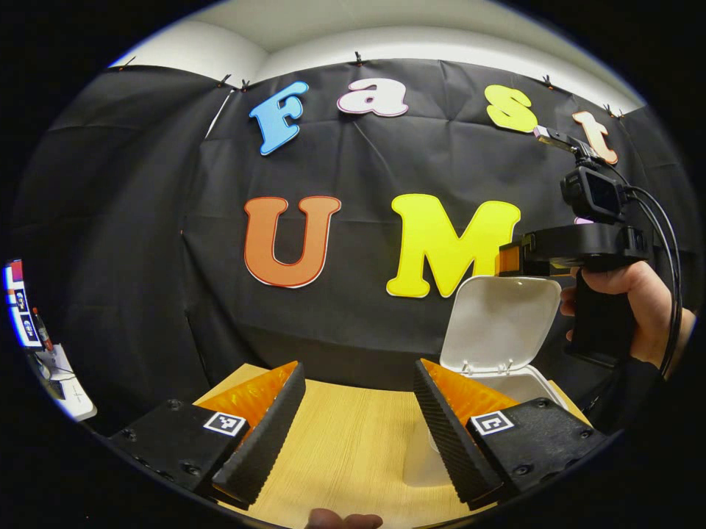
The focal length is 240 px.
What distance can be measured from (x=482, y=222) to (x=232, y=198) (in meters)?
0.71

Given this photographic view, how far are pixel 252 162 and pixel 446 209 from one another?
586 mm

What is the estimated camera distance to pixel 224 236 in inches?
25.12

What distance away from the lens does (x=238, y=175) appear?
2.063 feet

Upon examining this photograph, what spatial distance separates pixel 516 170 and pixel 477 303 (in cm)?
49.3

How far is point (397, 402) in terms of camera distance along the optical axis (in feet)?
1.80

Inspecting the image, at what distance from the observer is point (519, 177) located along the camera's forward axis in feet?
1.58

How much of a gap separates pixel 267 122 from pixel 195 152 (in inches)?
11.50

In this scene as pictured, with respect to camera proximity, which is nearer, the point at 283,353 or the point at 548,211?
the point at 548,211

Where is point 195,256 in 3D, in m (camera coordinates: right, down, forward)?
(-0.519, -0.032, 0.649)

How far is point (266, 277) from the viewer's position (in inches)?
24.51

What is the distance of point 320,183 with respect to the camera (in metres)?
0.60

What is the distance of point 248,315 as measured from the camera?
641 mm

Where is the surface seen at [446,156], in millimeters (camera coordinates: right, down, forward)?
(244, -329, 533)

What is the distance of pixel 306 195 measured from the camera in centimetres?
61.1

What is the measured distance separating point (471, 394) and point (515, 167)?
673 millimetres

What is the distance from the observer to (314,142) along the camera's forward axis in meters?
0.59

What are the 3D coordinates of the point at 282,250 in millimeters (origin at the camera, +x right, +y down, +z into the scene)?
(-191, -45, 618)

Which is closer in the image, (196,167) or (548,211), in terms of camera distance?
(548,211)

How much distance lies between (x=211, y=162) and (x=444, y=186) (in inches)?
29.12
